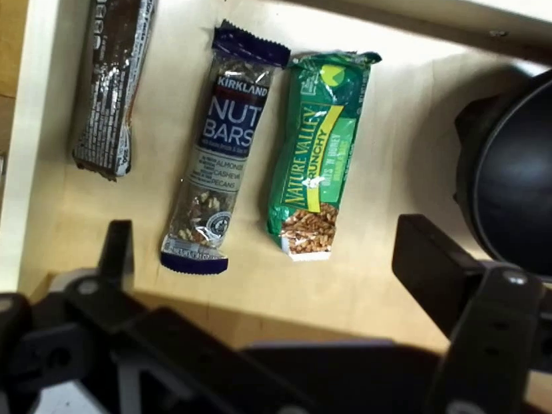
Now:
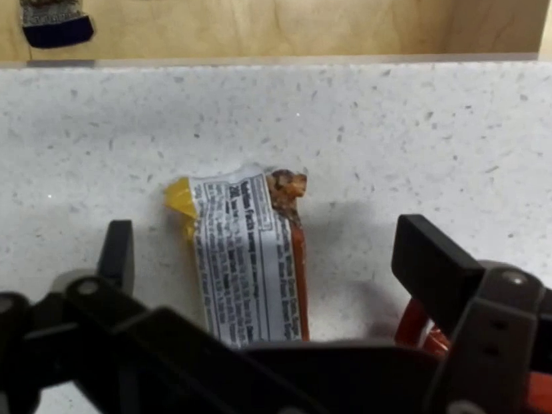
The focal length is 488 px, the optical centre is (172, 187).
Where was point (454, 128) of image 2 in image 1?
out of view
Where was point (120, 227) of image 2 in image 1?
on the gripper
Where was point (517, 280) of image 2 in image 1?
on the gripper
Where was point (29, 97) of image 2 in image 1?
out of view
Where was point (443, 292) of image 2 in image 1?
on the gripper
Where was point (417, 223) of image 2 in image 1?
on the gripper
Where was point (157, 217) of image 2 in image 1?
out of view
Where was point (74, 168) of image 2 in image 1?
out of view
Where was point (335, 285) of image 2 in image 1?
out of view
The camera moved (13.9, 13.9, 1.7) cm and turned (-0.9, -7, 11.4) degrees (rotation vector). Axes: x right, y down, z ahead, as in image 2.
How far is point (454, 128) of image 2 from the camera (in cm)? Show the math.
Match in image 1: out of view, so can't triangulate
Depth by eye ≈ 17.3 cm
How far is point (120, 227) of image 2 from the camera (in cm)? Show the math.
Match in image 1: it moves with the camera, so can't triangulate
Depth by eye ≈ 14.8 cm
